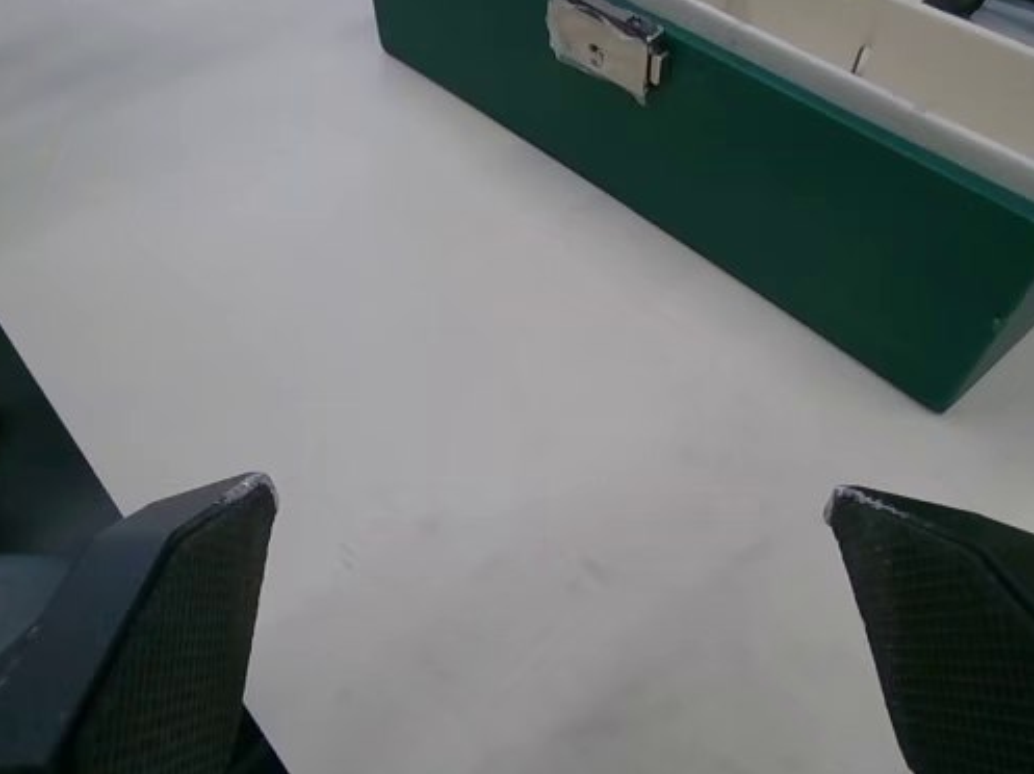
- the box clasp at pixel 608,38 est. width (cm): 1.7
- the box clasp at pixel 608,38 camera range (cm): 20.3
